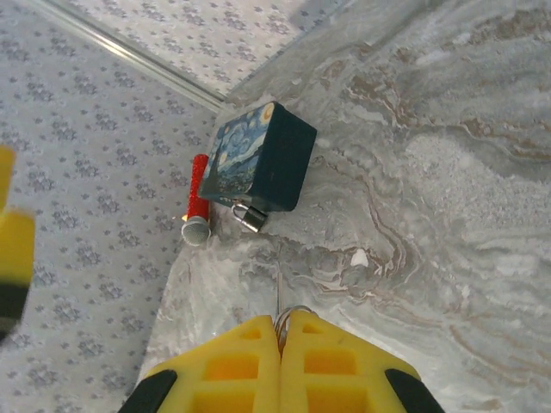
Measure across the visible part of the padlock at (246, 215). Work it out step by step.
Actual size ≈ 5.3 cm
Endpoints: (231, 207), (263, 225)
Size in pixels = √((263 − 231)² + (225 − 207)²) = 37 px
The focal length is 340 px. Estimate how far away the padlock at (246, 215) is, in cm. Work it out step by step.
Depth = focal length × actual size ÷ size in pixels = 340 × 5.3 ÷ 37 = 48.7 cm
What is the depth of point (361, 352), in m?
0.070
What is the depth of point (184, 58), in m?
0.789
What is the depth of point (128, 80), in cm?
78.8
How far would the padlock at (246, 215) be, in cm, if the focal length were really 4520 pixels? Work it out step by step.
Depth = focal length × actual size ÷ size in pixels = 4520 × 5.3 ÷ 37 = 647.5 cm
